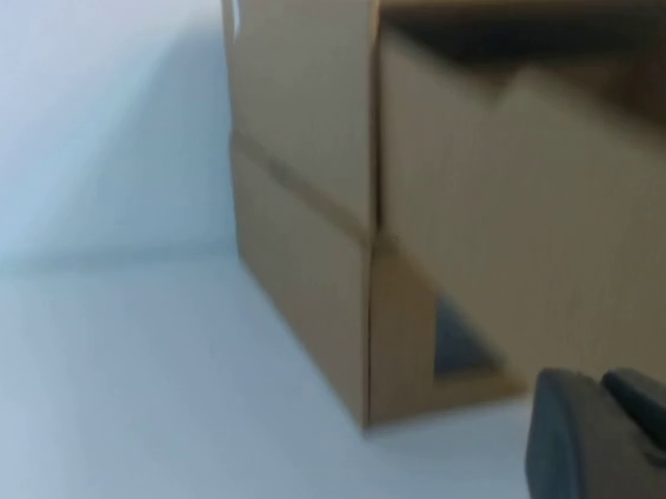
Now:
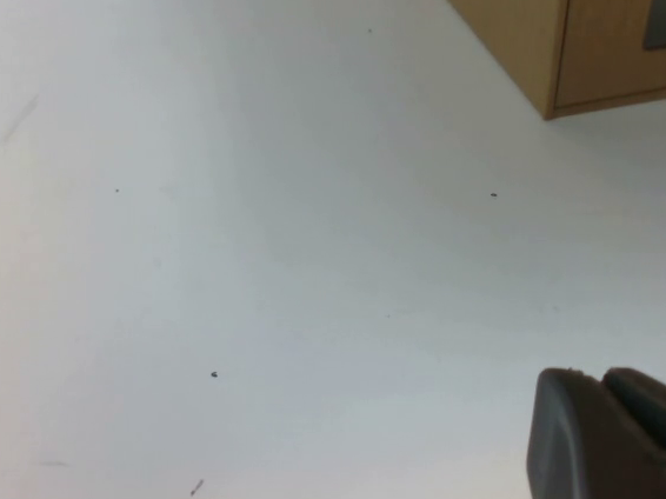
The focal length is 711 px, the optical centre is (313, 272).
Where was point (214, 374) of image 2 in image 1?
out of view
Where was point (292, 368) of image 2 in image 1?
out of view
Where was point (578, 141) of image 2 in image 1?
[391, 457]
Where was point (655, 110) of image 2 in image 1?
[453, 424]
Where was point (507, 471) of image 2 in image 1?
out of view
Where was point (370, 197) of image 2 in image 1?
out of view
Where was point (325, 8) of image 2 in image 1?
[173, 320]
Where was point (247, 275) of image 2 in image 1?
out of view
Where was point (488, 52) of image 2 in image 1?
[315, 366]
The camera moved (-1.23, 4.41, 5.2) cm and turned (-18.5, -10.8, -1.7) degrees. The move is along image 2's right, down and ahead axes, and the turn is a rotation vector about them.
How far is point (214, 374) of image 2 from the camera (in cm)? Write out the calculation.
Match in image 1: out of view, so can't triangulate
Depth by eye ≈ 29.1 cm
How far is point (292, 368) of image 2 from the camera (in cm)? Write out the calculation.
Match in image 1: out of view, so can't triangulate
Depth by eye ≈ 28.9 cm
